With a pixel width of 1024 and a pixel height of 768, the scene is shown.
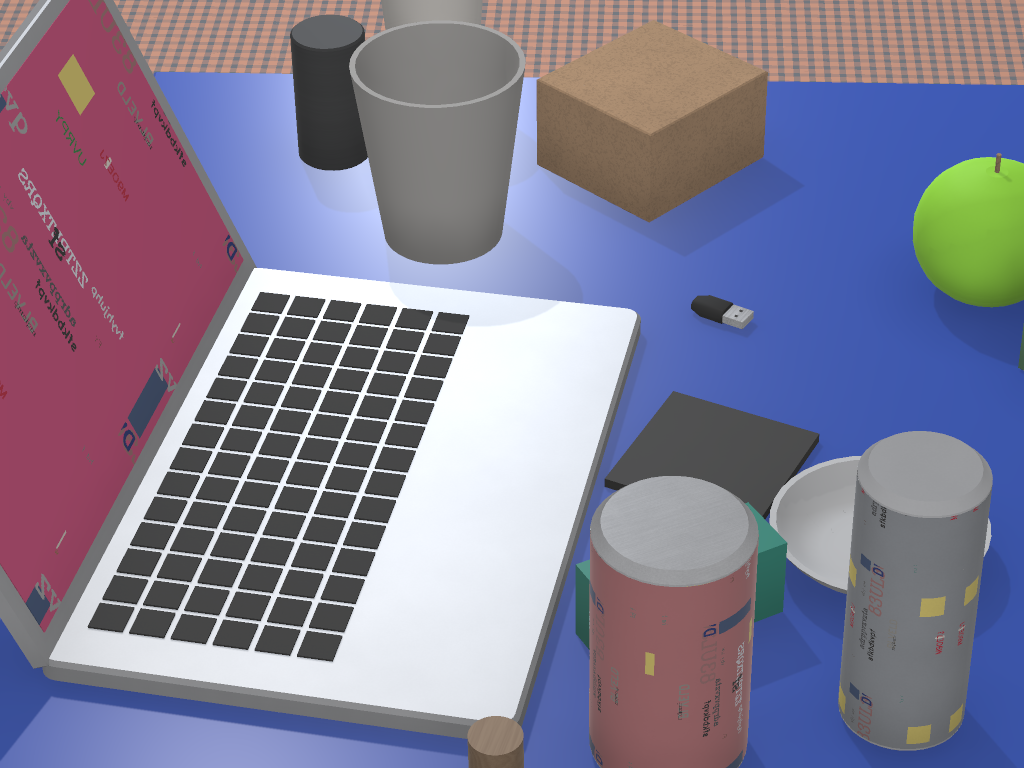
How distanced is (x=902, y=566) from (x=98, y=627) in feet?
1.163

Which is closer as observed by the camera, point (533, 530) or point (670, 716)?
point (670, 716)

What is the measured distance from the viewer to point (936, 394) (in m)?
1.283

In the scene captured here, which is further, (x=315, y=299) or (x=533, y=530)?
(x=315, y=299)

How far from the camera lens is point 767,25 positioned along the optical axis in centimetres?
332.1

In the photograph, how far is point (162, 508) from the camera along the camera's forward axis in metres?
1.199

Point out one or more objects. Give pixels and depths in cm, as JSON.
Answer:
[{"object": "box", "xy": [651, 119], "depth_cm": 139.0}, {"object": "tile", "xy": [716, 450], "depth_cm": 124.1}]

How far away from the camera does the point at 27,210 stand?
3.853ft

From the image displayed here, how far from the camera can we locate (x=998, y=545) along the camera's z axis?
1189 mm

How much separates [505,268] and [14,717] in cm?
39.8

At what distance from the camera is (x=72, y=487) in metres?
1.162

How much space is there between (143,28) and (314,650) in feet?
7.625

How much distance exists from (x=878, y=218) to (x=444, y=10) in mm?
267

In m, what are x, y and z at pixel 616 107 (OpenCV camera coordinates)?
(0.056, -0.149, 1.401)

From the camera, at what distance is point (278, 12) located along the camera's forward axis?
132.58 inches

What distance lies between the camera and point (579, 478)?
1214 mm

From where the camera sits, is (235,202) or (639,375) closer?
(639,375)

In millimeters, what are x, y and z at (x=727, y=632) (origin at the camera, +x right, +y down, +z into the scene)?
(84, 97, 1015)
